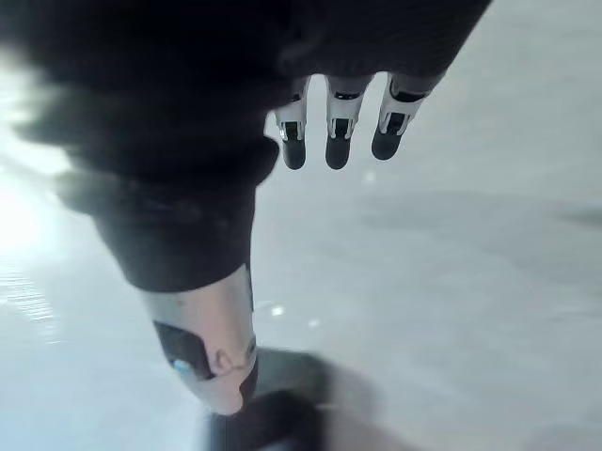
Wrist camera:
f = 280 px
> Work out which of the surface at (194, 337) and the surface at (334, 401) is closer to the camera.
The surface at (194, 337).
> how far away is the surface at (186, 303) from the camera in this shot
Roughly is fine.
3 in.
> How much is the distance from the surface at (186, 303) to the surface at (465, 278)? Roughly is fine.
6 in.
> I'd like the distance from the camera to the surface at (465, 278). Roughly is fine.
6 in.
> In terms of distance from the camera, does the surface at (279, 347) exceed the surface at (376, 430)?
Yes.
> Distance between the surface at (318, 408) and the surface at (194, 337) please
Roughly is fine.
4 in.
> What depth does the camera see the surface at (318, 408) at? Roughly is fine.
6 in.
